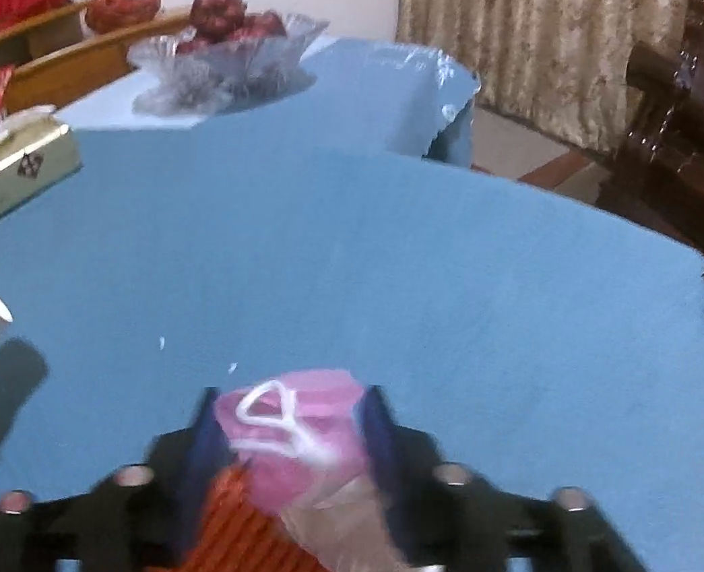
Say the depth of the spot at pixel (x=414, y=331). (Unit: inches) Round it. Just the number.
8

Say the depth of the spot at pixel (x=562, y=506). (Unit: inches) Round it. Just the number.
3

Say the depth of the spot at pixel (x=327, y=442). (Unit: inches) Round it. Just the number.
4

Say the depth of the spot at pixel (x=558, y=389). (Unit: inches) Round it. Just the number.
7

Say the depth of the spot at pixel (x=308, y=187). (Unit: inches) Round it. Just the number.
12

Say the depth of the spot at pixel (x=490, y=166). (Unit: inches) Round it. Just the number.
57

